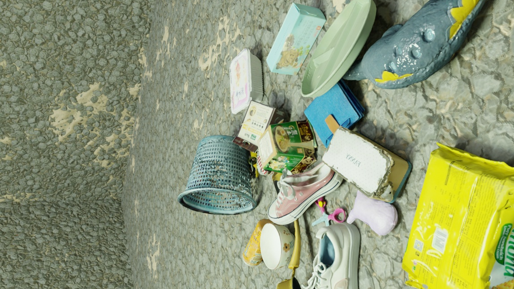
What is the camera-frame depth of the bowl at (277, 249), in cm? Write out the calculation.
Edges: (272, 222), (272, 269)
Real size across the line of sight ~ 11.7 cm
Size in pixels = 269 - 222 = 47 px
Focal length ~ 410 px
Depth = focal length * real size / size in pixels = 410 * 11.7 / 47 = 102.1 cm
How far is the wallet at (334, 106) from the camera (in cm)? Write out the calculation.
Edges: (313, 128), (355, 96)
Real size across the line of sight ~ 11.0 cm
Size in pixels = sqrt((355 - 313)**2 + (128 - 96)**2) = 53 px
Depth = focal length * real size / size in pixels = 410 * 11.0 / 53 = 85.1 cm
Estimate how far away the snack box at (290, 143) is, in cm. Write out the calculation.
Edges: (257, 147), (317, 147)
Real size across the line of sight ~ 14.2 cm
Size in pixels = 317 - 257 = 60 px
Depth = focal length * real size / size in pixels = 410 * 14.2 / 60 = 97.0 cm
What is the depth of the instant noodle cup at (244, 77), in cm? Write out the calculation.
Edges: (244, 48), (246, 107)
Real size across the line of sight ~ 17.9 cm
Size in pixels = sqrt((246 - 244)**2 + (107 - 48)**2) = 59 px
Depth = focal length * real size / size in pixels = 410 * 17.9 / 59 = 124.4 cm
